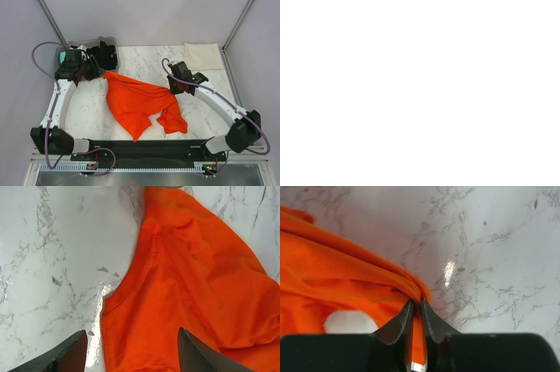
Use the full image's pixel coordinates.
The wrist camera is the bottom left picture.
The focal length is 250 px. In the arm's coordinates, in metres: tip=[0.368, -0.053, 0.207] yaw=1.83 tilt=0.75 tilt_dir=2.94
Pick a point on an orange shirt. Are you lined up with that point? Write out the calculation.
Orange shirt: pixel (132, 361)
Where the gripper would land if lowered straight down: (76, 289)
Gap right in the image ≈ 0.066 m
Gap up in the image ≈ -0.102 m
Image right, in the arm's axes = (cos(yaw), sin(yaw)) = (cos(1.83), sin(1.83)) = (-0.256, 0.967)
Image up, in the arm's axes = (-sin(yaw), cos(yaw)) = (-0.967, -0.256)
Move = gap right · image right + gap up · image up = 0.066 · (-0.256, 0.967) + (-0.102) · (-0.967, -0.256) = (0.082, 0.090) m
New position = tip + move = (0.368, -0.053) + (0.082, 0.090) = (0.450, 0.037) m
Distance to move = √(0.082² + 0.090²) = 0.122 m
Lined up (within 0.02 m)? 0.122 ≥ 0.02, so no
